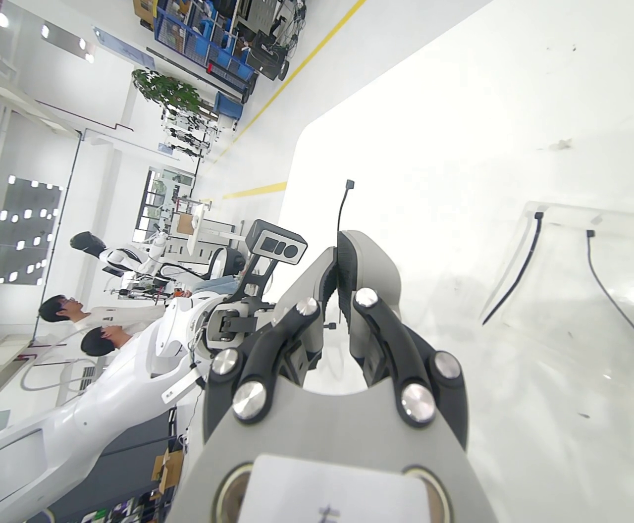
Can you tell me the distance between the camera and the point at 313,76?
2342 millimetres

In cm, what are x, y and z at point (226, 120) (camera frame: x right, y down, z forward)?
(-241.5, -273.1, 482.4)

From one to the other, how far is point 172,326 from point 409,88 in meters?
0.451

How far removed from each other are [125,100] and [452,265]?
741.8 cm

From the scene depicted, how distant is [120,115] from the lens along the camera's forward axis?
4.937 meters

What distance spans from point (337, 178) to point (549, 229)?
0.310m

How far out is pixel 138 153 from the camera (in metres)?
5.359

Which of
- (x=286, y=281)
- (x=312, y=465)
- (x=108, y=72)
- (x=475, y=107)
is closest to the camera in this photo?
(x=312, y=465)

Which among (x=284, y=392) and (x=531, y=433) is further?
(x=531, y=433)

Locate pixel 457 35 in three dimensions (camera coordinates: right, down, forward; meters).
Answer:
(0.146, -0.253, 0.266)

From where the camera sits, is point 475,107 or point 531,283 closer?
point 531,283

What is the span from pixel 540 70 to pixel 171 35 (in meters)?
5.495

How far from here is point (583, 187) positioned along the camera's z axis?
15.6cm

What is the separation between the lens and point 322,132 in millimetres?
492

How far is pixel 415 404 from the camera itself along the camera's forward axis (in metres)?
0.055

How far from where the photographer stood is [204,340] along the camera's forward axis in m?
0.238

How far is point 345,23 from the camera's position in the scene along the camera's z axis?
2.028 m
